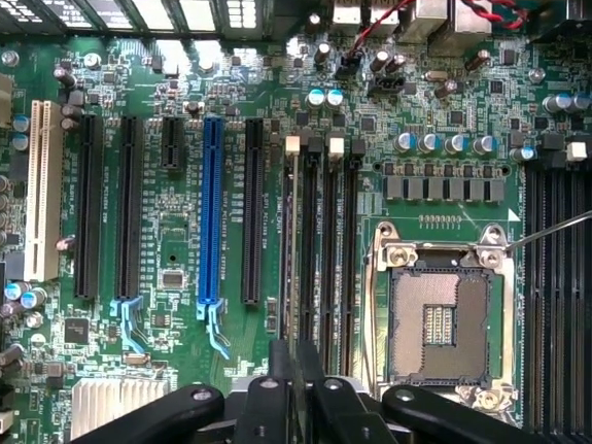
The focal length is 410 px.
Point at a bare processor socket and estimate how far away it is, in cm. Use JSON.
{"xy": [439, 322], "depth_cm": 20.3}
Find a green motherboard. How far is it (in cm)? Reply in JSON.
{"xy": [428, 125], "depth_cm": 20.8}
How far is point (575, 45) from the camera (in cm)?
21.0
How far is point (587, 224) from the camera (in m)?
0.206
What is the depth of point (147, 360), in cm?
20.2
